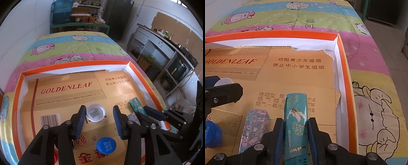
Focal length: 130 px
Which object lies further away from the lens, the bed @ <298, 17> or the point at <394, 33>? Reply in plain English. I'd go with the point at <394, 33>.
Need depth of the point at <288, 14> from the camera. Roughly is fine. Reply in plain English. The depth is 343 mm.
How far off is the point at <274, 63> from whoever took this picture? Roughly is fine. Reply in plain English. Roughly 188 mm from the viewpoint.
So how far away from us is the point at <267, 133> in this picture? Roughly is fine. Reply in plain English. I'd say 93 mm.
How much farther away does the point at <393, 80> sit than the point at <325, 55>? Roughly is fine. Reply in plain English. Roughly 720 mm.
